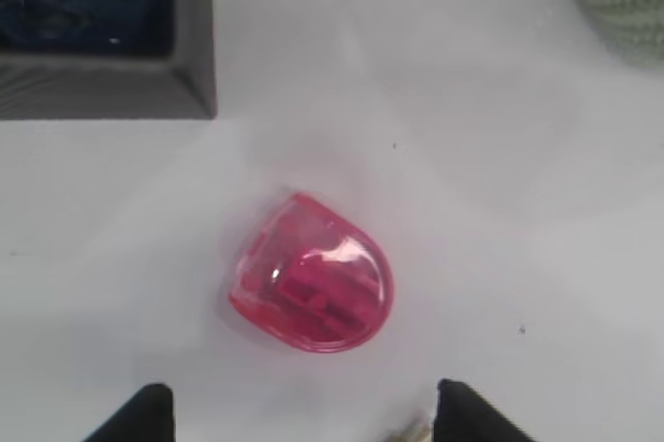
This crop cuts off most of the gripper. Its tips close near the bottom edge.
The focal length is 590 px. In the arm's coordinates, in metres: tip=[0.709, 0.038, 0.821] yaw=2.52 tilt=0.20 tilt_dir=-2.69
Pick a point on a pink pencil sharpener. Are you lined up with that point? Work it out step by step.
Pink pencil sharpener: at (312, 275)
Going straight down, the gripper lands at: (285, 343)
Error right in the image ~ 0.005 m
Error up in the image ~ 0.023 m
Image right, in the arm's axes = (cos(yaw), sin(yaw)) = (cos(2.52), sin(2.52)) = (-0.813, 0.582)
Image up, in the arm's axes = (-sin(yaw), cos(yaw)) = (-0.582, -0.813)
Move = error right * image right + error up * image up = 0.005 * (-0.813, 0.582) + 0.023 * (-0.582, -0.813) = (-0.017, -0.016) m
Goal = tip + move = (0.709, 0.038) + (-0.017, -0.016) = (0.692, 0.022) m
Distance to move = sqrt((-0.017)**2 + (-0.016)**2) = 0.023 m
Lined up (within 0.02 m)? 0.023 >= 0.02, so no
